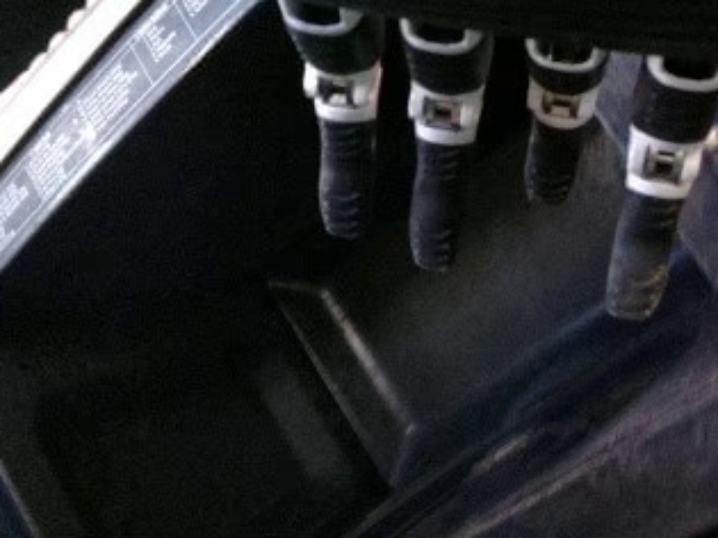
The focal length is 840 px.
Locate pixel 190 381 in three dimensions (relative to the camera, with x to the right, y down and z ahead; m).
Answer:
(-0.098, 0.065, 0.478)

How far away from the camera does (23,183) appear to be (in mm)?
310

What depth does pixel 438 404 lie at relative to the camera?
1.853 ft

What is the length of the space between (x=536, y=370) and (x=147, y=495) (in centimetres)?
25.7

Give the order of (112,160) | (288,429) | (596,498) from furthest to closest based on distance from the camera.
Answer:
(288,429) → (112,160) → (596,498)

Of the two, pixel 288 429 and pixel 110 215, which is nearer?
pixel 110 215

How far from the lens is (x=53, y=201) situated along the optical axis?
0.998 ft

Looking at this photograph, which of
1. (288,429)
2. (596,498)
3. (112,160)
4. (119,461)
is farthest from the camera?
(288,429)

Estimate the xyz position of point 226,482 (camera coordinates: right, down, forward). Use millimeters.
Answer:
(-74, 117, 452)

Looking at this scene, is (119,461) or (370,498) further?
(370,498)

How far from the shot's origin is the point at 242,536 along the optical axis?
43.4 cm

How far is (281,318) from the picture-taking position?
0.580 m

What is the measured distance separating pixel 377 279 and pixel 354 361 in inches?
2.39

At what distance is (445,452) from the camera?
541 mm

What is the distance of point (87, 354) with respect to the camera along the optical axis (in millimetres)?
423

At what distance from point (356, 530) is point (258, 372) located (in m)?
0.121

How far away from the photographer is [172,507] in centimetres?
40.9

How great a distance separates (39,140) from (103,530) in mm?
176

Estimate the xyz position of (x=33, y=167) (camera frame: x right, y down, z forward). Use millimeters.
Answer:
(-126, -37, 307)

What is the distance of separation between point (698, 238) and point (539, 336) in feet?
1.080

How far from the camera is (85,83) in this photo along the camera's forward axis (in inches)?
11.41

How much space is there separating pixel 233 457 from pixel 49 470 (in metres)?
0.130
